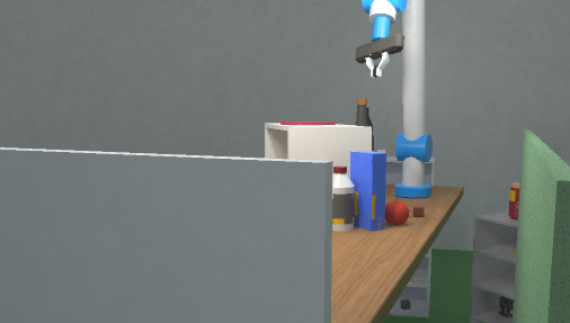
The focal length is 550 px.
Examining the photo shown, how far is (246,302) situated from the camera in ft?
1.64

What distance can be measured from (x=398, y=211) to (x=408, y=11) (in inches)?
26.20

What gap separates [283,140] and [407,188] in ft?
1.36

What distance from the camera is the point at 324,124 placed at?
57.01 inches

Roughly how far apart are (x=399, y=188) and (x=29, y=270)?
1.25 meters

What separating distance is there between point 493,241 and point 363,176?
1295mm

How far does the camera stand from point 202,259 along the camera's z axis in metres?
0.51

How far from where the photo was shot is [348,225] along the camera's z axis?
120.3 centimetres

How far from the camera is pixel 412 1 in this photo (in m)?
1.58

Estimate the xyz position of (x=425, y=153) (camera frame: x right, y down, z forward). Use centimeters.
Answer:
(42.7, -2.4, 163.6)

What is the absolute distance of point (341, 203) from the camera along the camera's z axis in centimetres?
119.3

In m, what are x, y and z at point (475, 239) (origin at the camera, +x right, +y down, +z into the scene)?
(0.789, 0.321, 2.189)

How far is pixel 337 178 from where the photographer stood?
1203 mm

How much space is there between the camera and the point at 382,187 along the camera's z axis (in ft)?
3.93
